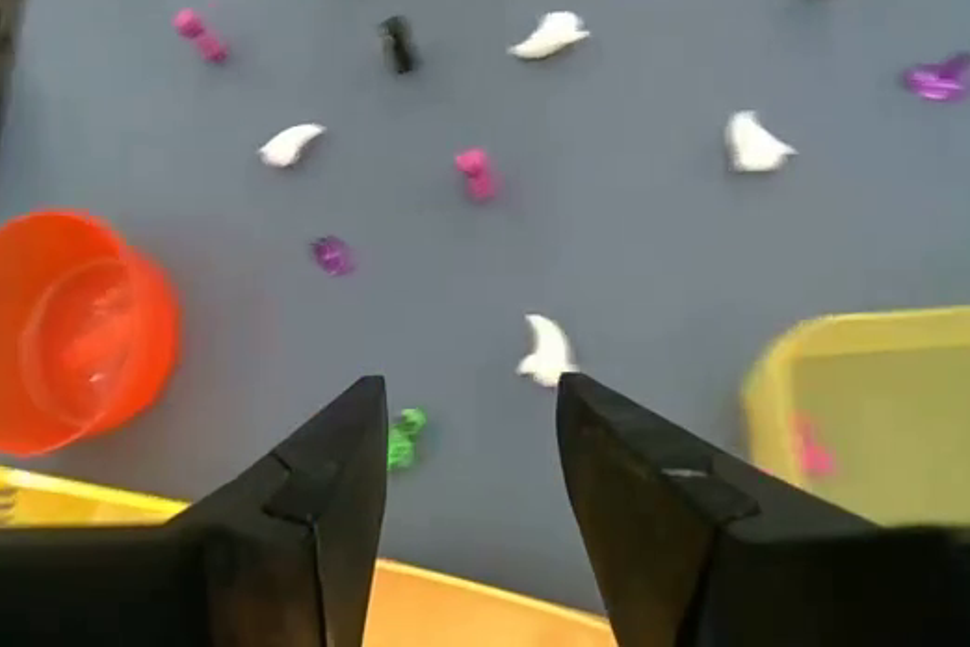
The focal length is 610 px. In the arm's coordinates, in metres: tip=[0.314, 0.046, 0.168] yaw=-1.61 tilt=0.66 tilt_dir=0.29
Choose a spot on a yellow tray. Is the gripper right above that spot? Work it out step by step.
Yellow tray: at (435, 610)
Where the gripper would land: (531, 447)
Gap right in the picture ≈ -0.044 m
Gap up in the picture ≈ -0.069 m
Picture right, in the arm's axes = (cos(yaw), sin(yaw)) = (cos(-1.61), sin(-1.61)) = (-0.039, -0.999)
Picture up, in the arm's axes = (-sin(yaw), cos(yaw)) = (0.999, -0.039)
Move = gap right · picture right + gap up · picture up = -0.044 · (-0.039, -0.999) + (-0.069) · (0.999, -0.039) = (-0.067, 0.047) m
Target = tip + move = (0.314, 0.046) + (-0.067, 0.047) = (0.247, 0.093) m
Length of the move = √((-0.067)² + 0.047²) = 0.082 m
Lined up (within 0.02 m)? 0.082 ≥ 0.02, so no
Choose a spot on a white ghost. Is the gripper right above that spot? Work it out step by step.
White ghost: at (558, 32)
Where the gripper would land: (531, 447)
Gap right in the picture ≈ 0.024 m
Gap up in the picture ≈ 0.194 m
Picture right, in the arm's axes = (cos(yaw), sin(yaw)) = (cos(-1.61), sin(-1.61)) = (-0.039, -0.999)
Picture up, in the arm's axes = (-sin(yaw), cos(yaw)) = (0.999, -0.039)
Move = gap right · picture right + gap up · picture up = 0.024 · (-0.039, -0.999) + 0.194 · (0.999, -0.039) = (0.193, -0.032) m
Target = tip + move = (0.314, 0.046) + (0.193, -0.032) = (0.507, 0.014) m
Length of the move = √(0.193² + (-0.032)²) = 0.196 m
Lined up (within 0.02 m)? 0.196 ≥ 0.02, so no
